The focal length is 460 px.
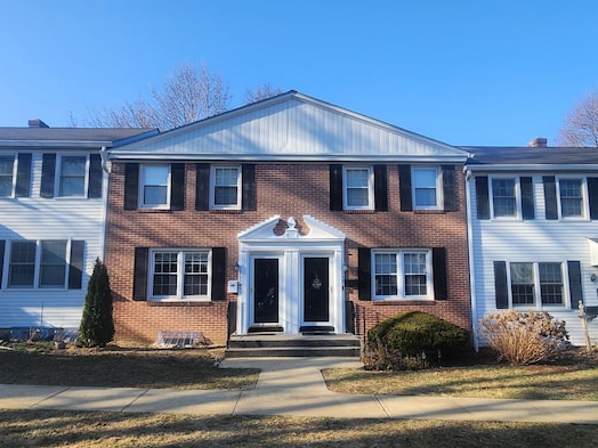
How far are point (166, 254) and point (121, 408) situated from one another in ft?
22.8

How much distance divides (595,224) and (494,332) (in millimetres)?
5492

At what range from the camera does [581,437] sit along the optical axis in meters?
5.66

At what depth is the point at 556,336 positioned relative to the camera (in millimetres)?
10602

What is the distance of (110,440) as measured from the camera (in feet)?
16.7

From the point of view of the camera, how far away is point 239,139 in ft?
44.0

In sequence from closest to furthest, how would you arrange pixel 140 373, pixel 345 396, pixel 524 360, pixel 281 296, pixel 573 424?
pixel 573 424 < pixel 345 396 < pixel 140 373 < pixel 524 360 < pixel 281 296

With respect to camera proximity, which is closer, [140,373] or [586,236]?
[140,373]

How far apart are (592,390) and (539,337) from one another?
2220 mm

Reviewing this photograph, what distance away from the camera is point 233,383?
8180 mm

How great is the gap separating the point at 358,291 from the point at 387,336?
2669 mm

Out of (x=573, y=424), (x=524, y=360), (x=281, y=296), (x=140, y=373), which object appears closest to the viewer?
(x=573, y=424)

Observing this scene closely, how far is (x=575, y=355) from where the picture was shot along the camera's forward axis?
1186 cm

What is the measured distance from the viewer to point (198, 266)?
13.0 meters

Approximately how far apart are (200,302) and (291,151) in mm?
5064

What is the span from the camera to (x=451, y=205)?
44.6 feet

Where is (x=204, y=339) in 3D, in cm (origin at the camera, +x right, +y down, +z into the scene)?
(-259, 317, 1258)

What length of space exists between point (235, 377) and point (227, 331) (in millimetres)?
3715

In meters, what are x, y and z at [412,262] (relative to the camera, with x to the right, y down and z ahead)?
(3.29, 1.12, 13.45)

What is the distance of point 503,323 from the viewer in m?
10.9

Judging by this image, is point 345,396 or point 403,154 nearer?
point 345,396

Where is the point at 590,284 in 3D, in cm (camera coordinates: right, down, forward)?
(840, 174, 1352)
